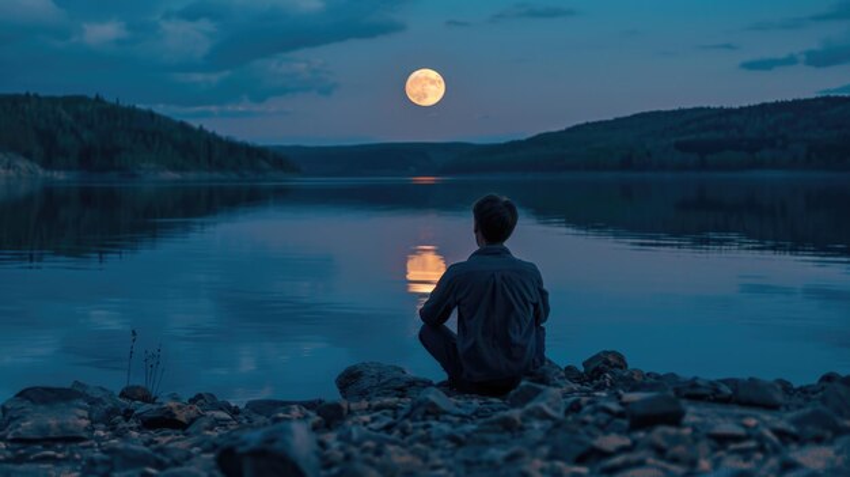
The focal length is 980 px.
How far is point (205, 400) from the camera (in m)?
11.10
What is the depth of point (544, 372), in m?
8.85
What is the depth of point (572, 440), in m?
5.73
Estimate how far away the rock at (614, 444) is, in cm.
569.1
